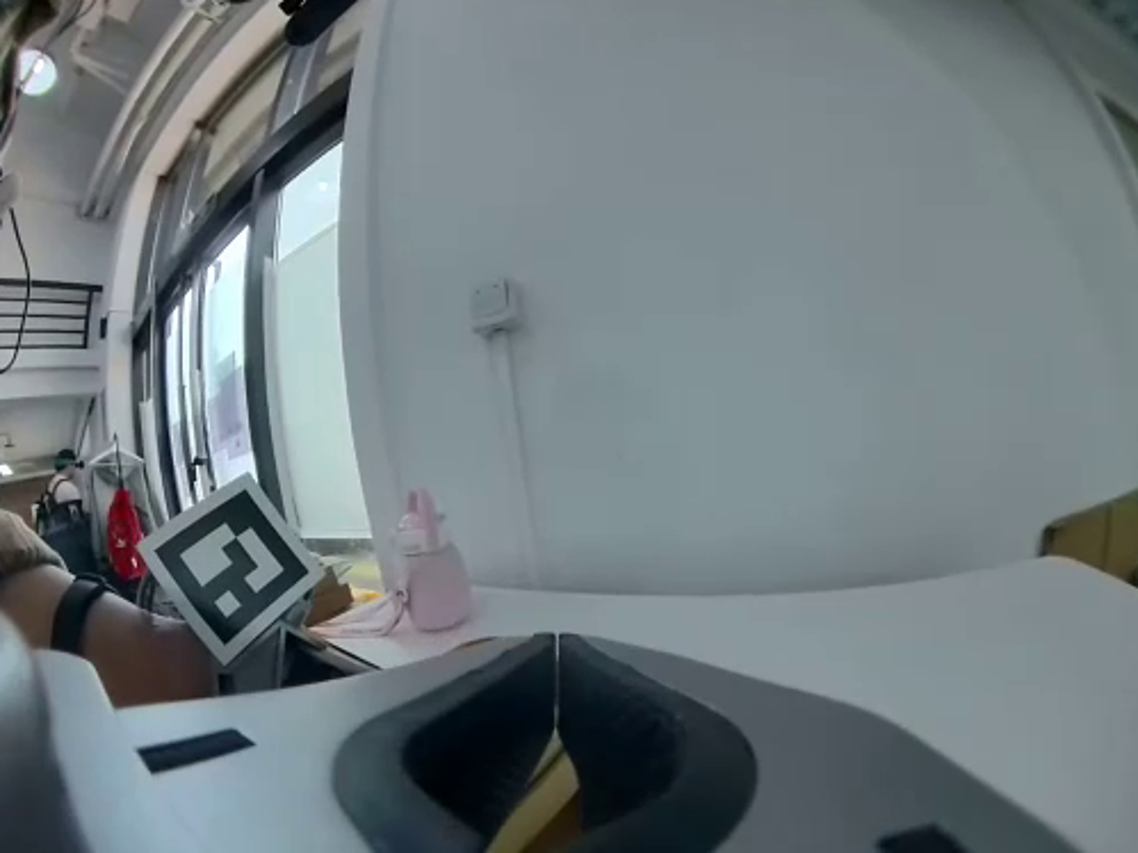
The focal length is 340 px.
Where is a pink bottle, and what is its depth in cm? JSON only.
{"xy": [441, 596], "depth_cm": 45.0}
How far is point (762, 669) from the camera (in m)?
0.283
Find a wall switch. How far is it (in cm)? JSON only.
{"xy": [496, 299], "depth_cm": 55.0}
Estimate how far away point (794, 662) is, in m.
0.278
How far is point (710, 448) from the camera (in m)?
0.514
